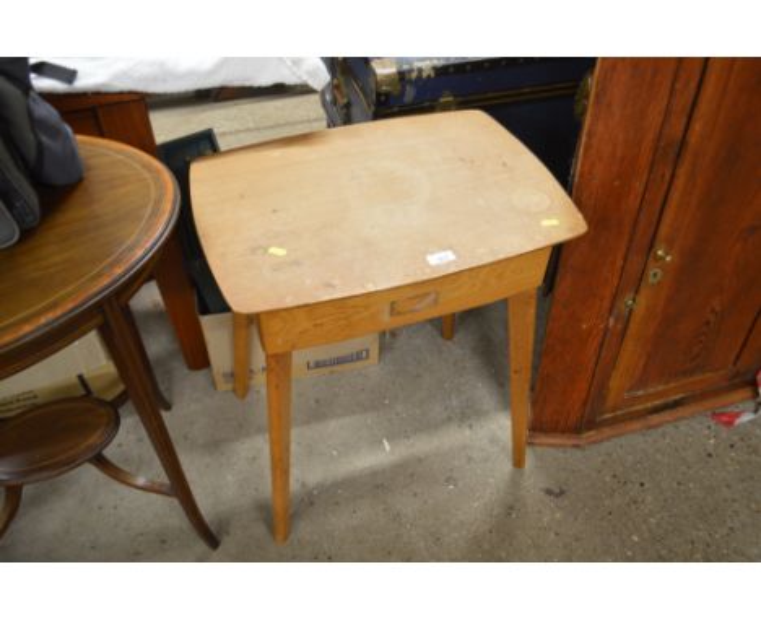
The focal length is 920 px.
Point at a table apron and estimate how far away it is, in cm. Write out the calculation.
Location: (399, 303)
Endpoints: (262, 338), (545, 267)
Apparent size = √((545 - 262)² + (338 - 267)²) = 292 px
Physical size ≈ 46.9 cm
Distance = focal length × physical size / apparent size = 920 × 46.9 / 292 = 147.8 cm
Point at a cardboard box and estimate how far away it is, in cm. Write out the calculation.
Location: (300, 358)
Endpoints: (207, 348), (376, 360)
Apparent size = √((376 - 207)² + (360 - 348)²) = 169 px
Physical size ≈ 39.3 cm
Distance = focal length × physical size / apparent size = 920 × 39.3 / 169 = 213.9 cm
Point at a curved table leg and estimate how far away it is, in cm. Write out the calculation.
Location: (147, 408)
Endpoints: (108, 301), (208, 545)
Apparent size = √((208 - 108)² + (545 - 301)²) = 264 px
Physical size ≈ 42.9 cm
Distance = focal length × physical size / apparent size = 920 × 42.9 / 264 = 149.5 cm
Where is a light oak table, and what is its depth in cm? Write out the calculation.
Location: (376, 244)
Endpoints: (220, 280), (568, 202)
Apparent size = √((568 - 220)² + (280 - 202)²) = 357 px
Physical size ≈ 58.8 cm
Distance = focal length × physical size / apparent size = 920 × 58.8 / 357 = 151.5 cm
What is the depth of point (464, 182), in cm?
159.8
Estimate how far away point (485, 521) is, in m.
1.878
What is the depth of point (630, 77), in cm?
144.1
